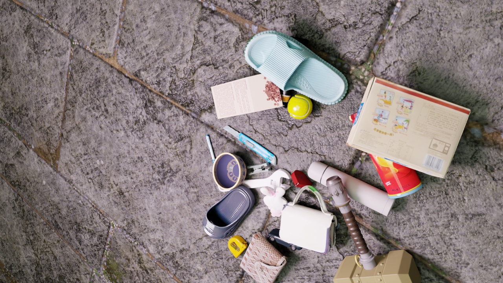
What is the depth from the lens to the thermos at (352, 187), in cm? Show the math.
Opposite edges: (309, 166), (392, 207)
Actual span across the line of sight ≈ 23.7 cm
Apparent span = √((392 − 309)² + (207 − 166)²) = 93 px
Focal length ≈ 360 px
Depth = focal length × actual span / apparent span = 360 × 23.7 / 93 = 91.7 cm
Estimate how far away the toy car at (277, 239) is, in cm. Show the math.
Opposite edges: (273, 228), (299, 249)
Actual span across the line of sight ≈ 9.8 cm
Apparent span = √((299 − 273)² + (249 − 228)²) = 33 px
Depth = focal length × actual span / apparent span = 360 × 9.8 / 33 = 106.9 cm
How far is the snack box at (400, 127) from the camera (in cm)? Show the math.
Opposite edges: (358, 109), (458, 144)
Actual span across the line of sight ≈ 22.5 cm
Apparent span = √((458 − 358)² + (144 − 109)²) = 106 px
Depth = focal length × actual span / apparent span = 360 × 22.5 / 106 = 76.4 cm
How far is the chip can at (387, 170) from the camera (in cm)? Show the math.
Opposite edges: (354, 164), (419, 189)
Actual span across the line of sight ≈ 16.2 cm
Apparent span = √((419 − 354)² + (189 − 164)²) = 70 px
Depth = focal length × actual span / apparent span = 360 × 16.2 / 70 = 83.3 cm
